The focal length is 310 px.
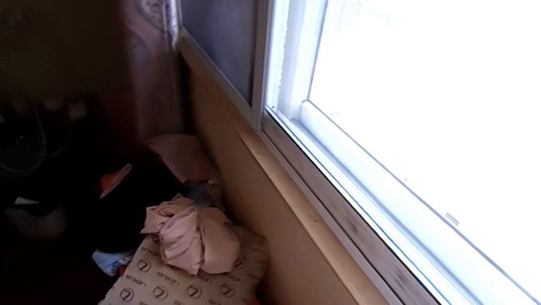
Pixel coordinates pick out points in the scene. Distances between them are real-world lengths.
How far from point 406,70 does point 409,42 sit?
8.6cm

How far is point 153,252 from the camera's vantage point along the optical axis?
1.048 m

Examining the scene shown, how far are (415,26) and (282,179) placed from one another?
2.069ft

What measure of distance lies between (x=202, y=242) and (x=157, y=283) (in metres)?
0.185

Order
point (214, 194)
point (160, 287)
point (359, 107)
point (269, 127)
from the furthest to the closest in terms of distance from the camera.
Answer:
1. point (214, 194)
2. point (359, 107)
3. point (160, 287)
4. point (269, 127)

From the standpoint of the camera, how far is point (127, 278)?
100.0 cm

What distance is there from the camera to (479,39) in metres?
0.893

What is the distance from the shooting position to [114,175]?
4.781 ft

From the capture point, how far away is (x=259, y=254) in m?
1.073

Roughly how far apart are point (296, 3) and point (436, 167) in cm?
71.4

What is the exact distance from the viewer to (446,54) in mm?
946

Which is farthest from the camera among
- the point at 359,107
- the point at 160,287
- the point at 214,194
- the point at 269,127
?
the point at 214,194

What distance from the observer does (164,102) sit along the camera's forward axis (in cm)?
151.7

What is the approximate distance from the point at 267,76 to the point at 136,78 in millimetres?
900

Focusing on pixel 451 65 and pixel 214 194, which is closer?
pixel 451 65

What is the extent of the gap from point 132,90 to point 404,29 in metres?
1.226

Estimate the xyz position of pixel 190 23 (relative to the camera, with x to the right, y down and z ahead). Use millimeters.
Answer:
(-358, -576, 1378)

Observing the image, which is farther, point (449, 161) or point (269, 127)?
point (449, 161)

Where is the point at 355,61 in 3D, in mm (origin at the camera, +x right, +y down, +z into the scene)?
(287, -307, 1044)

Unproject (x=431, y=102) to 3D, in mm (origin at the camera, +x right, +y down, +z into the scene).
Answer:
(531, -163, 1014)

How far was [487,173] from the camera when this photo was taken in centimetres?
95.7

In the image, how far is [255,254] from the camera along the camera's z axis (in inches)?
42.41

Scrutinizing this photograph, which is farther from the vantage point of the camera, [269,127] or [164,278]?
[164,278]
